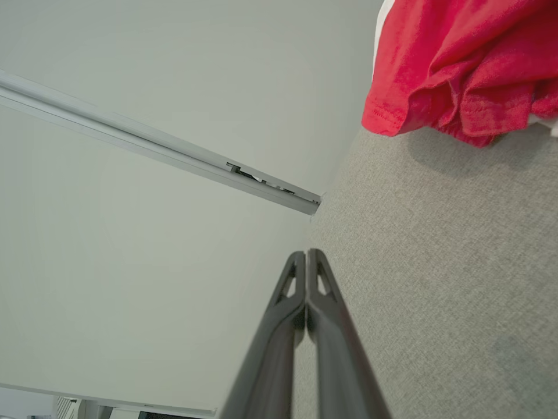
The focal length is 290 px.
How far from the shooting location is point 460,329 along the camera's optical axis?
15.2cm

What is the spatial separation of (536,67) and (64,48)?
82.6 centimetres

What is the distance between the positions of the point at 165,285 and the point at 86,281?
22.1 centimetres

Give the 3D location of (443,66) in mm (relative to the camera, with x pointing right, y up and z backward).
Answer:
(83, 72, -141)

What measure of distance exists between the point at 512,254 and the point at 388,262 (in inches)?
4.22

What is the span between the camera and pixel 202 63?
66.9 centimetres

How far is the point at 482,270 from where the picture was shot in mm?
155

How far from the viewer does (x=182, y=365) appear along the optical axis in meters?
0.99

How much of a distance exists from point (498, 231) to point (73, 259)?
3.192 feet

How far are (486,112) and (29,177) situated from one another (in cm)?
92.7

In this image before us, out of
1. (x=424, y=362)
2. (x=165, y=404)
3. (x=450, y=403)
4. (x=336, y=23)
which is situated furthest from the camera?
(x=165, y=404)

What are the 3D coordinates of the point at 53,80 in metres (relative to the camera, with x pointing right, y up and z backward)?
(-0.494, 0.282, -0.670)

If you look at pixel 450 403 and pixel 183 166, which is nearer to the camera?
pixel 450 403

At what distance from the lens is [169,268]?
849mm

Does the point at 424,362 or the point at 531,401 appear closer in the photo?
the point at 531,401

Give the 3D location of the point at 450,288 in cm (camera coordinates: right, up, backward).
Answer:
(10.9, -5.1, -17.1)

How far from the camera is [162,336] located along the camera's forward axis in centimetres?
93.8

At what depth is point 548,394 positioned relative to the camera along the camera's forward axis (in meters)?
0.10

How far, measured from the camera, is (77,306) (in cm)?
87.4

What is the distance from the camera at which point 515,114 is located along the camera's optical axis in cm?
13.5

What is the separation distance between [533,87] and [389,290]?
0.16 meters

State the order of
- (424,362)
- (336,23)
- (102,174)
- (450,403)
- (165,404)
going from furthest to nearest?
(165,404) > (102,174) > (336,23) > (424,362) > (450,403)

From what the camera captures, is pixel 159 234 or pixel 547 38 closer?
pixel 547 38
